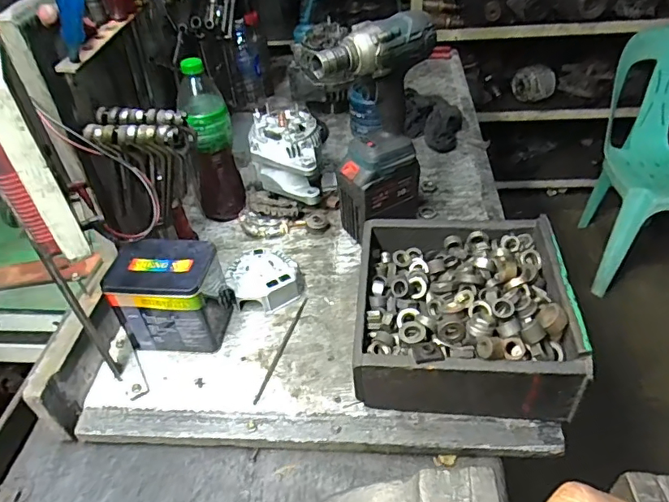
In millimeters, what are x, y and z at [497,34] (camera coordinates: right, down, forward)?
(603, -801, 1864)

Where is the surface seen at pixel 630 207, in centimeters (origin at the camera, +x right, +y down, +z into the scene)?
(101.4, -14.9, 172.4)

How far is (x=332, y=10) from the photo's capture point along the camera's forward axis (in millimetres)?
2247

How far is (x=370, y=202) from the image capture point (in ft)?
2.482

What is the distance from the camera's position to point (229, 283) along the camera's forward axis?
734 mm

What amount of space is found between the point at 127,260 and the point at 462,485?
50.3 cm

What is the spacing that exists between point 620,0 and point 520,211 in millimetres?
912

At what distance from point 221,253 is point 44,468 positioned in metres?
0.382

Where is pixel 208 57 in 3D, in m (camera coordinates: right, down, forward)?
(-0.248, -0.381, 0.989)

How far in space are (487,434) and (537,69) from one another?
1.865 meters

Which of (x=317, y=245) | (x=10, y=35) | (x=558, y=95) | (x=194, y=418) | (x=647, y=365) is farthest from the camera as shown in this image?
(x=558, y=95)

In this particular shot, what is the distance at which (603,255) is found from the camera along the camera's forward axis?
1.877m

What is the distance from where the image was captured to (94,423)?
620 mm

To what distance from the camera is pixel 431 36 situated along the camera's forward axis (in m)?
0.648

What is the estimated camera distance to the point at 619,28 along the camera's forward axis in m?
1.808

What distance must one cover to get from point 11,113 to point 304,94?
77.1cm

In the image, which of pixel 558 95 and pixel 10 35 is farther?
pixel 558 95

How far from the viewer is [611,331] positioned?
70.96 inches

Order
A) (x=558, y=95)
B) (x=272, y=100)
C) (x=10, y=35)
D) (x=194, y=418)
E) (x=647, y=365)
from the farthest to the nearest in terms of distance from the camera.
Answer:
1. (x=558, y=95)
2. (x=647, y=365)
3. (x=272, y=100)
4. (x=194, y=418)
5. (x=10, y=35)

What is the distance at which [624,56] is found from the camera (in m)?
1.789

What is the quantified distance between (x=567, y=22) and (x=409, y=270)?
1.596 metres

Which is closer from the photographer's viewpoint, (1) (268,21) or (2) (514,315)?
(2) (514,315)

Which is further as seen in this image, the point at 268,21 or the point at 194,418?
the point at 268,21
